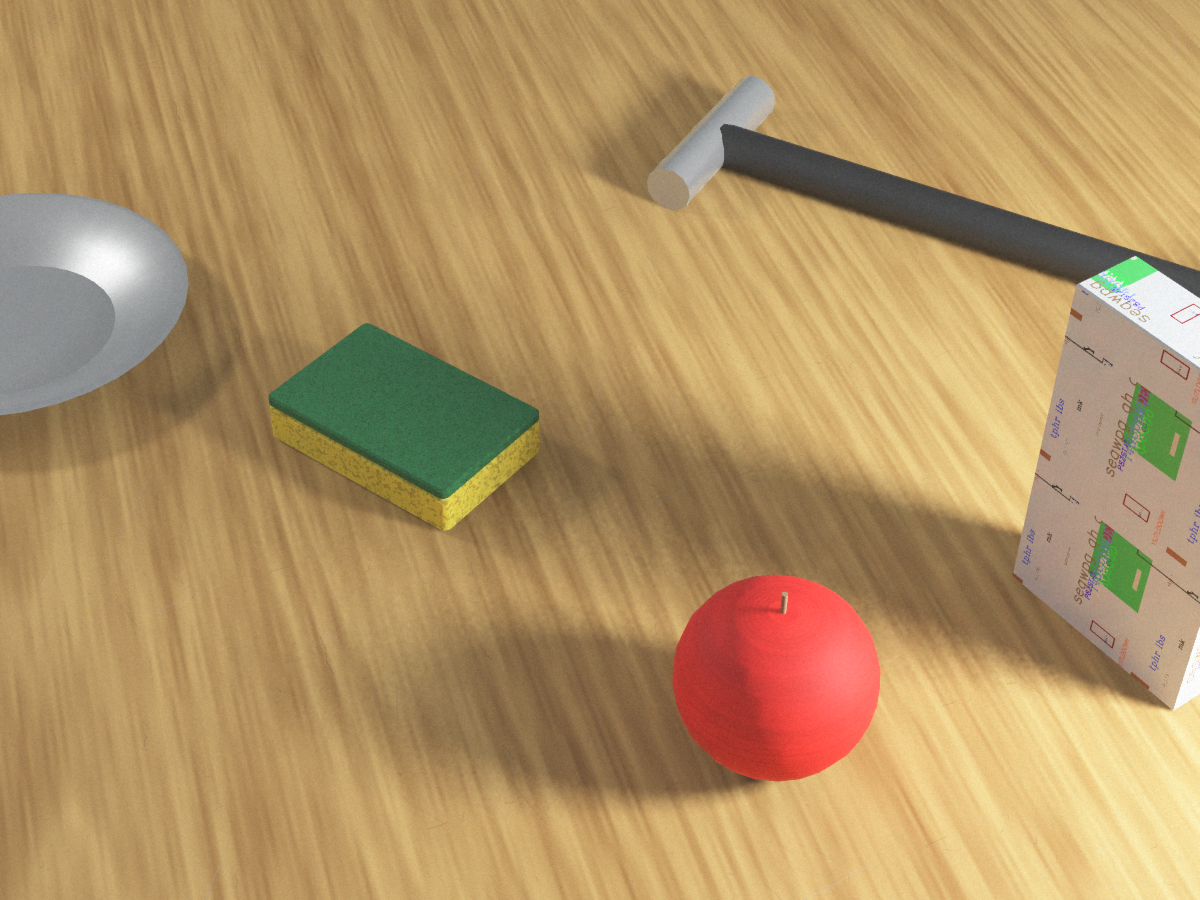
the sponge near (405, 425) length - 115 mm
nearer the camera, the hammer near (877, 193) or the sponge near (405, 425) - The sponge
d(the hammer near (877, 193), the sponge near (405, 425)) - 317 mm
